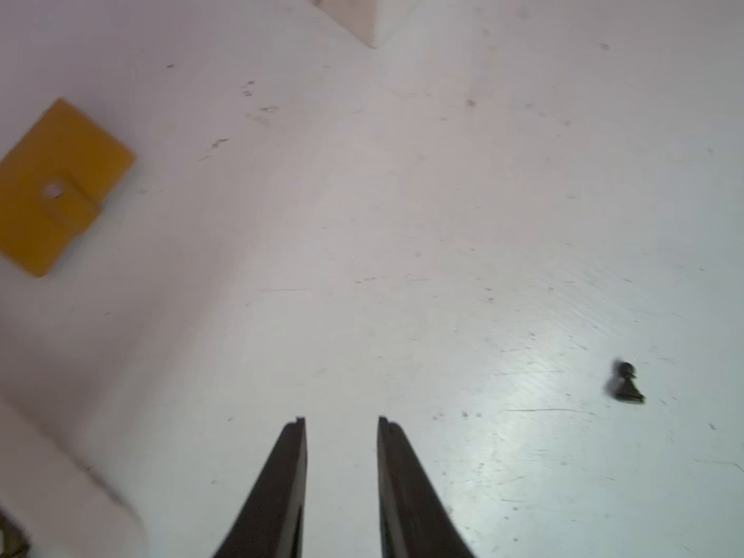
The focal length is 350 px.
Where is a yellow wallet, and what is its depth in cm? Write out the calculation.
Location: (30, 207)
Endpoints: (7, 154), (90, 223)
Span in pixels = √((90 - 7)² + (223 - 154)²) = 108 px
Physical span ≈ 7.8 cm
Depth = focal length · physical span / span in pixels = 350 · 7.8 / 108 = 25.3 cm
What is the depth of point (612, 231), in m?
0.26
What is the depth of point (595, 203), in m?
0.27
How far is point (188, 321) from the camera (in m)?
0.24
